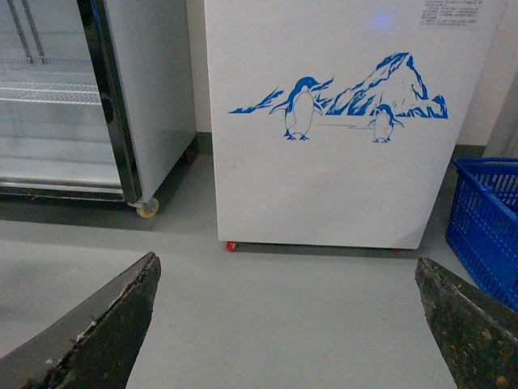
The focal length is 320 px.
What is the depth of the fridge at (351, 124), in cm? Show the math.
Physical span: about 49.4 cm
Endpoints: (212, 124), (461, 124)
Span in pixels = 461 - 212 = 249 px
Distance from the camera = focal length * physical span / span in pixels = 320 * 49.4 / 249 = 63.5 cm
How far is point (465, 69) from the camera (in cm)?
57.7
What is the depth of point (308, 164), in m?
0.696
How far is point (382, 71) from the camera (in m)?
0.587
